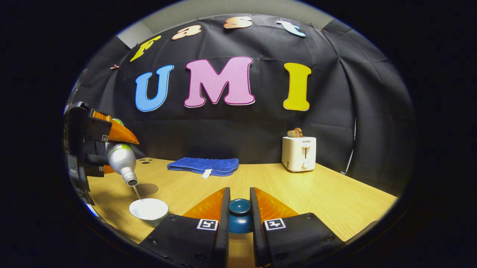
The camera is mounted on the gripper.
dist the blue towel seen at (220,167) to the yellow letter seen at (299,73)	69 centimetres
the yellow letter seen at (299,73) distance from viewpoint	50 centimetres
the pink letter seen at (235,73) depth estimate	53 centimetres
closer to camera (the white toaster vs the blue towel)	The white toaster
